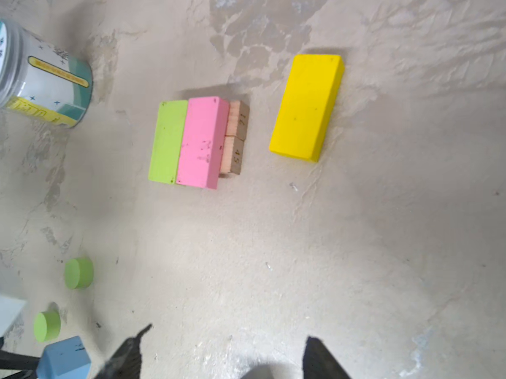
Question: If a sheet slid horizontally across the camera's lens and covered the light-blue cube @ [64, 364] before the pink block @ [208, 110], which side did it come in from, left or right?
[a] left [b] right
Answer: a

Question: Scanning upward from the bottom edge of the image, which of the pink block @ [208, 110] or the light-blue cube @ [64, 364] do you hit first?
[a] the pink block [b] the light-blue cube
Answer: b

Question: Turn the picture a quarter turn clockwise: would the pink block @ [208, 110] be above or below the light-blue cube @ [64, 364]?
[a] below [b] above
Answer: a

